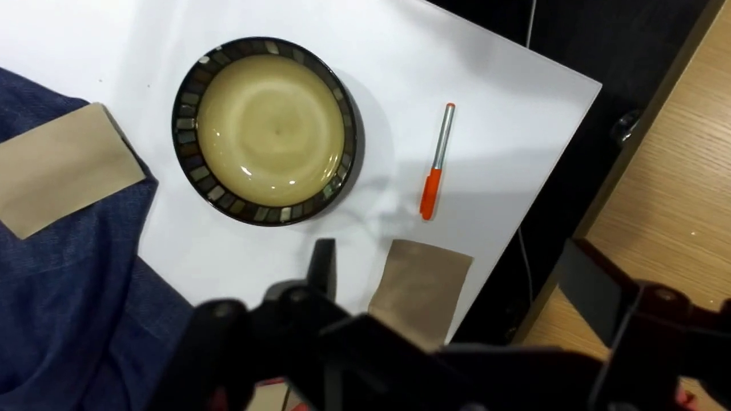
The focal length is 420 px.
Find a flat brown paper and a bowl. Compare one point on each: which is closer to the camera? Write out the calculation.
Flat brown paper: pixel (425, 279), depth ≈ 54.6 cm
Bowl: pixel (271, 131), depth ≈ 48.6 cm
Comparison: 48.6 < 54.6
Closer: bowl
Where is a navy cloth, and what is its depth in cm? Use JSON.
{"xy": [63, 303], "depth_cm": 49.8}
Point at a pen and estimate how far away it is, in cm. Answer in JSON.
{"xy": [438, 164], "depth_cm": 49.5}
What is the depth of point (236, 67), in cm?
44.9
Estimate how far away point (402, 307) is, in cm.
56.0
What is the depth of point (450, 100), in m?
0.48
